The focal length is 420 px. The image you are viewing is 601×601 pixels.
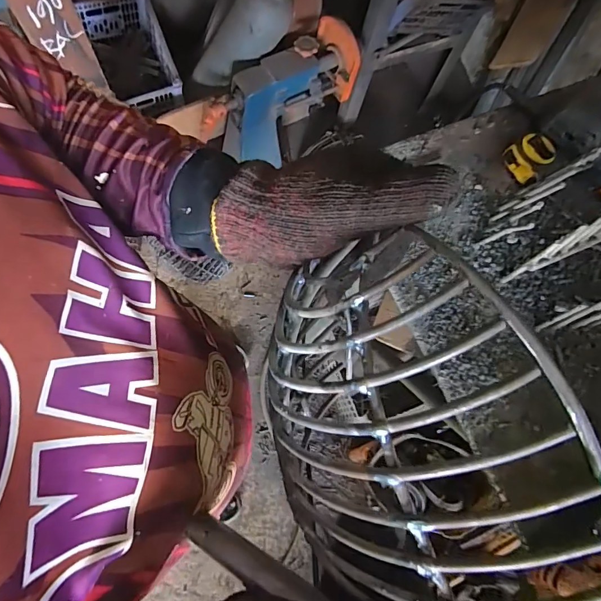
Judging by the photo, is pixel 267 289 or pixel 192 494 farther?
pixel 267 289

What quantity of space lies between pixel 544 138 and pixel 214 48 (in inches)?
38.89

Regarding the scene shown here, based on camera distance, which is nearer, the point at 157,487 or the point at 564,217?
the point at 157,487

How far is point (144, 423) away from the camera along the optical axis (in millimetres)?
261

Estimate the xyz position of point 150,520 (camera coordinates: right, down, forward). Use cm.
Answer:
(-9.6, 13.9, 26.4)

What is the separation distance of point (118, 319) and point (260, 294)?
1.127 meters

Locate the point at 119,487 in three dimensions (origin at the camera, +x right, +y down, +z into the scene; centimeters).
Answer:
(-10.9, 11.2, 24.7)

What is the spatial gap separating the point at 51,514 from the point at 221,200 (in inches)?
7.46

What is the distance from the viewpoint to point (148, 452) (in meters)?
0.261

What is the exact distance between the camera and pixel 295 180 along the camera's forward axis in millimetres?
233

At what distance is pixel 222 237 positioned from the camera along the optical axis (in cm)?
25.8

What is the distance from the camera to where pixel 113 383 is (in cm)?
24.6

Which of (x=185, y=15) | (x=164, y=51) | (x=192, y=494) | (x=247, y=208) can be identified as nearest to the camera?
(x=247, y=208)

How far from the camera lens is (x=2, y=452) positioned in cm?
17.6

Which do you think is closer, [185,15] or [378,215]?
[378,215]

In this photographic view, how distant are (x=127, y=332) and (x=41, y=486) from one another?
9.4cm

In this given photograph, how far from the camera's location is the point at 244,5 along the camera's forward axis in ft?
3.333

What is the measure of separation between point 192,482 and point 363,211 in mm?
213

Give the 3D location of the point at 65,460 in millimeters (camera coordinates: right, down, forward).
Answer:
(-126, 85, 216)

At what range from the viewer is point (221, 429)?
318mm

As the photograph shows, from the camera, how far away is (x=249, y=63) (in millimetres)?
1136

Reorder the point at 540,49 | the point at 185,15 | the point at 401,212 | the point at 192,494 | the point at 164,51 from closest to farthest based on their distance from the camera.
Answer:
the point at 401,212 < the point at 192,494 < the point at 540,49 < the point at 164,51 < the point at 185,15

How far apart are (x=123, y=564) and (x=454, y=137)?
1.800 feet
